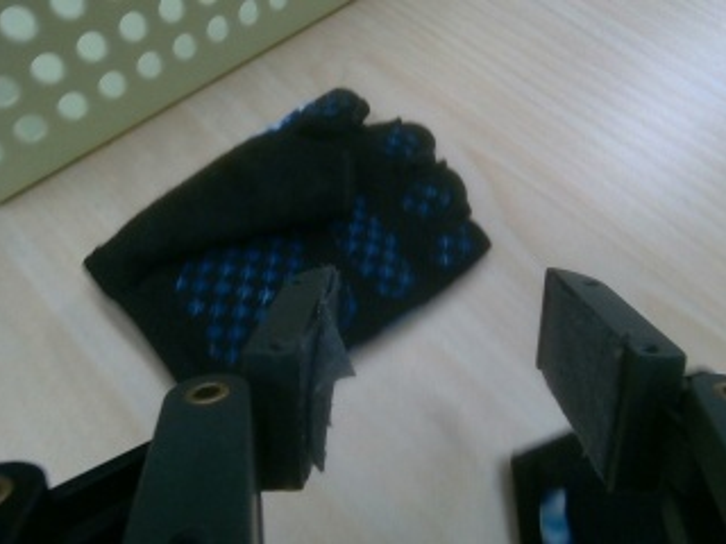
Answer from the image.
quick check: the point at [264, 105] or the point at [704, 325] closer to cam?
the point at [704, 325]

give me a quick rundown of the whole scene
A folded black fabric item with a raised blue pattern lies on a light wood-grain surface, with a perforated pale green-yellow panel at the top left. Two dark gripper jaws are open in the foreground, the left one with a torn strip of material on it. Another dark object is partly hidden behind the right jaw, and the image is a bit blurry.

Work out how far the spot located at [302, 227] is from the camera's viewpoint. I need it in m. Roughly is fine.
approximately 0.17 metres

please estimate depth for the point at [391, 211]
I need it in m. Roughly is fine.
approximately 0.17 metres

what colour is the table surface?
Light beige wood

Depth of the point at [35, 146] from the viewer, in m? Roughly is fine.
approximately 0.17 metres

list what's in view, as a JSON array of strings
["black fabric item with blue grip pattern", "perforated pale green-yellow panel", "light wood-grain surface", "gripper jaws", "dark object with a light blue patch, partly hidden"]

